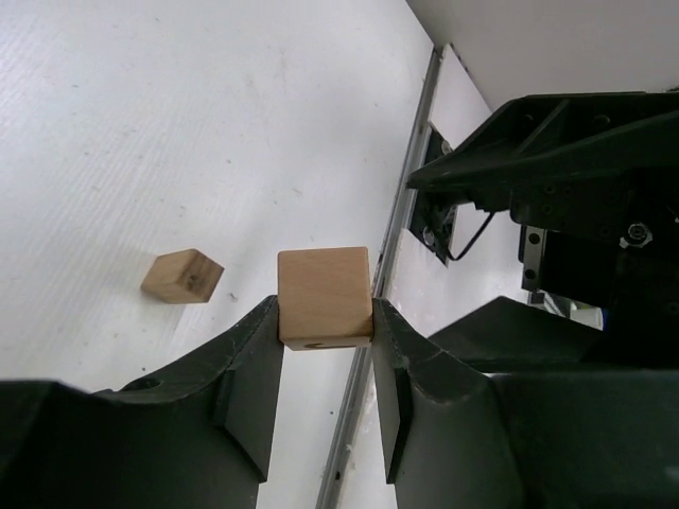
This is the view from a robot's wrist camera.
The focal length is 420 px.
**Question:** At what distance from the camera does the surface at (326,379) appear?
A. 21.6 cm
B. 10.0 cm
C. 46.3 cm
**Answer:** C

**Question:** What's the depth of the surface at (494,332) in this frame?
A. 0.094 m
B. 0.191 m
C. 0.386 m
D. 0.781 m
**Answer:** B

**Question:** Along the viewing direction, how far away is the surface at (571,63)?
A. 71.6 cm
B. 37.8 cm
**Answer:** A

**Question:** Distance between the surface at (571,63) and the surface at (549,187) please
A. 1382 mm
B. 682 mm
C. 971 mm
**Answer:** B

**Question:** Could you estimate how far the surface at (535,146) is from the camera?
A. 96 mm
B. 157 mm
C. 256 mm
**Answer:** B

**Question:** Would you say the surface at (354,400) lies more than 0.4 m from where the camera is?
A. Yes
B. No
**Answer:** A

